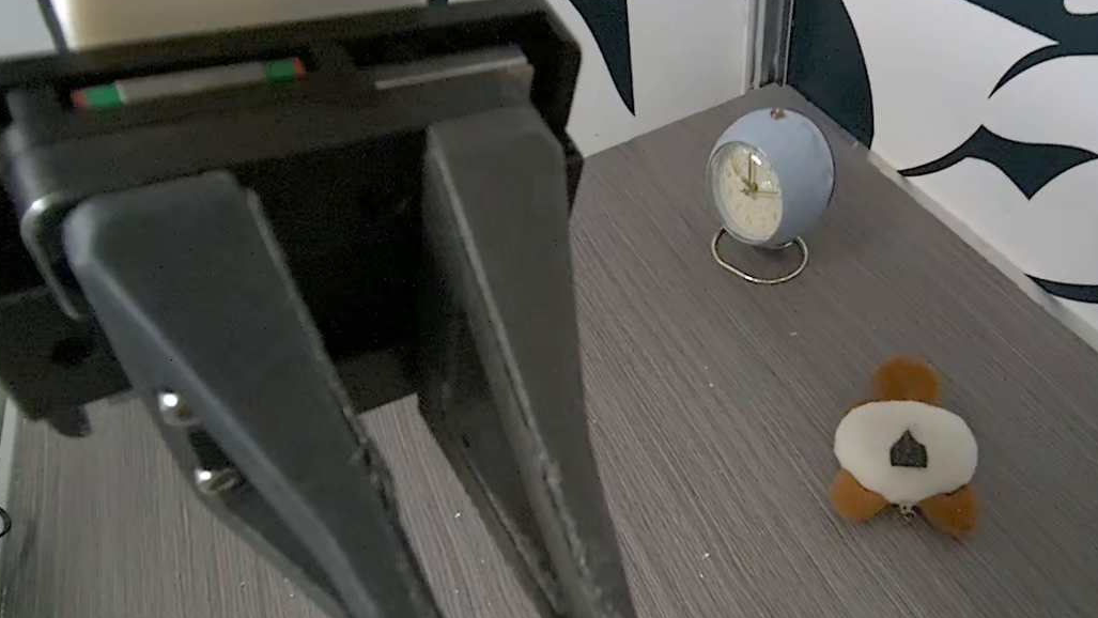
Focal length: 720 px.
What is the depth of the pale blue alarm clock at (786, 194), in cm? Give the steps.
True size ≈ 8.6 cm
Edge pixels: (714, 200), (831, 191)
Size in the image = sqrt((831 - 714)^2 + (200 - 191)^2) = 117 px
Depth = focal length * true size / size in the image = 720 * 8.6 / 117 = 52.9 cm
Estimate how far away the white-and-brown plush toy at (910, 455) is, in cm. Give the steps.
True size ≈ 9.1 cm
Edge pixels: (902, 508), (924, 363)
Size in the image = sqrt((924 - 902)^2 + (508 - 363)^2) = 147 px
Depth = focal length * true size / size in the image = 720 * 9.1 / 147 = 44.6 cm
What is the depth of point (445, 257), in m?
0.12
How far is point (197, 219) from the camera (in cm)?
9.5
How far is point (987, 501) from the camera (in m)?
0.42
